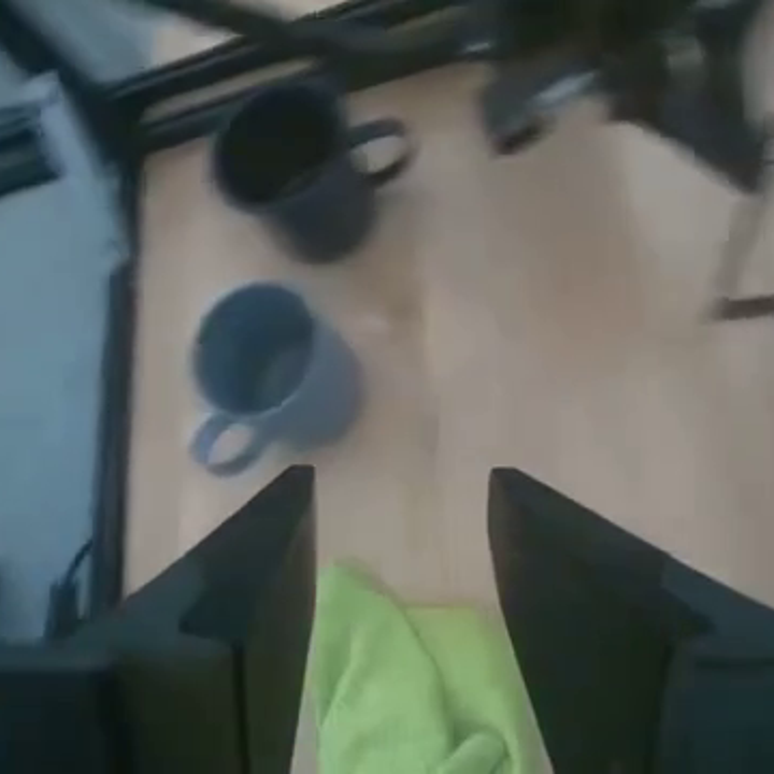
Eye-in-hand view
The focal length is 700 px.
From the camera's view, which side of the gripper is the small grey-blue mug at column 276, row 366 not on, right or left? Format: JSON
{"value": "right"}
If someone slid the small grey-blue mug at column 276, row 366 farther out on the gripper's same side, would it move right or left as seen by the camera? Format: JSON
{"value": "left"}
